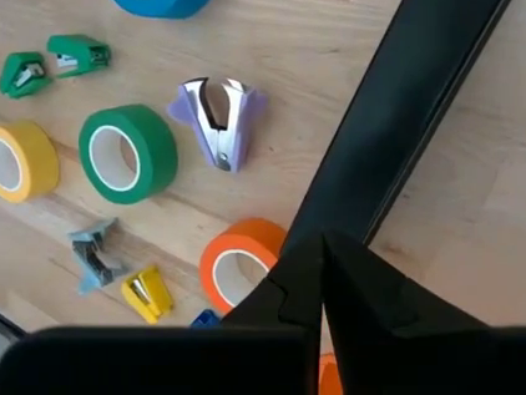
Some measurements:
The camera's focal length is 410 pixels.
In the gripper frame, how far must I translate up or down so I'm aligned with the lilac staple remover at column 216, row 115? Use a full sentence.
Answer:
In the gripper frame, the vertical correction needed to align with the lilac staple remover at column 216, row 115 is 0.3 cm up.
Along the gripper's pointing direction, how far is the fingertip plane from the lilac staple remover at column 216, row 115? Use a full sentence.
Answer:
The approach depth from the fingertips to the lilac staple remover at column 216, row 115 is about 14.2 cm.
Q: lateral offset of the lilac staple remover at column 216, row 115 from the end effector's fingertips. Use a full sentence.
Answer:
The off-center distance of the lilac staple remover at column 216, row 115 from the gripper centerline is 4.9 cm left.
